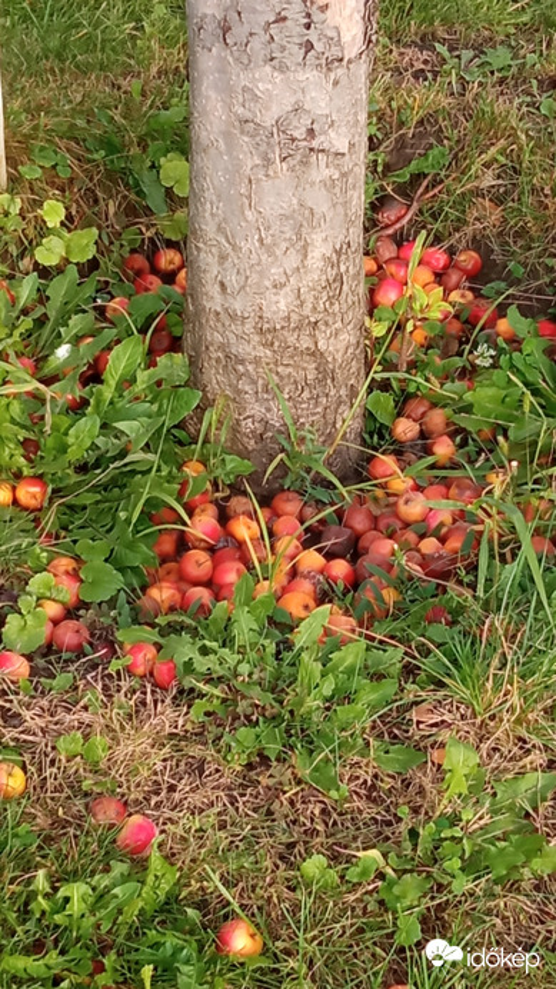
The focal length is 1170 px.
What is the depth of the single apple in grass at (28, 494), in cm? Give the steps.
Opposite edges: (31, 476), (31, 512)
Physical size ≈ 8.5 cm
Apparent size = 512 - 476 = 36 px
Depth = focal length · physical size / apparent size = 1170 · 8.5 / 36 = 276.2 cm
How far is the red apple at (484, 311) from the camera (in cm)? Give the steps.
Opposite edges: (467, 318), (497, 318)
Physical size ≈ 9.0 cm
Apparent size = 497 - 467 = 30 px
Depth = focal length · physical size / apparent size = 1170 · 9.0 / 30 = 351.0 cm
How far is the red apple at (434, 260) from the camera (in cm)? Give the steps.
Opposite edges: (420, 260), (451, 260)
Physical size ≈ 9.5 cm
Apparent size = 451 - 420 = 31 px
Depth = focal length · physical size / apparent size = 1170 · 9.5 / 31 = 358.5 cm
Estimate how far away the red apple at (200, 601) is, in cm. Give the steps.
Opposite edges: (181, 601), (215, 601)
Physical size ≈ 7.7 cm
Apparent size = 215 - 181 = 34 px
Depth = focal length · physical size / apparent size = 1170 · 7.7 / 34 = 265.0 cm
